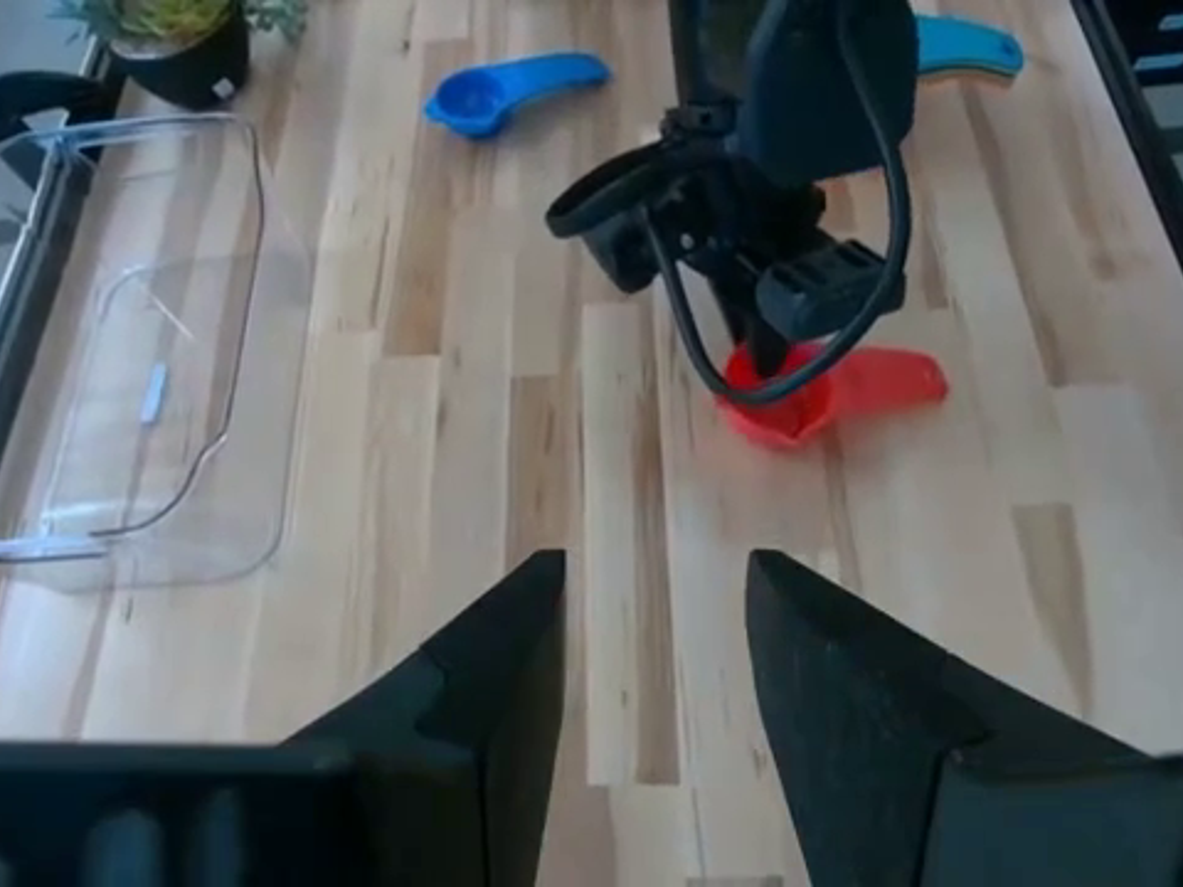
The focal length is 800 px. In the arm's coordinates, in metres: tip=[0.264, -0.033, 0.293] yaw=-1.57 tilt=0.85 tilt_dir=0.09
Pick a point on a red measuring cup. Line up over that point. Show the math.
Red measuring cup: at (888, 380)
Going straight down, the gripper lands at: (687, 793)
Gap right in the picture ~ 0.123 m
Gap up in the picture ~ 0.206 m
Picture right, in the arm's axes = (cos(yaw), sin(yaw)) = (cos(-1.57), sin(-1.57)) = (0.001, -1.000)
Picture up, in the arm's axes = (-sin(yaw), cos(yaw)) = (1.000, 0.001)
Move = gap right * picture right + gap up * picture up = 0.123 * (0.001, -1.000) + 0.206 * (1.000, 0.001) = (0.206, -0.123) m
Goal = tip + move = (0.264, -0.033) + (0.206, -0.123) = (0.470, -0.156) m
Length of the move = sqrt(0.206**2 + (-0.123)**2) = 0.240 m
Lined up to begin with (within 0.02 m)? 0.240 >= 0.02, so no
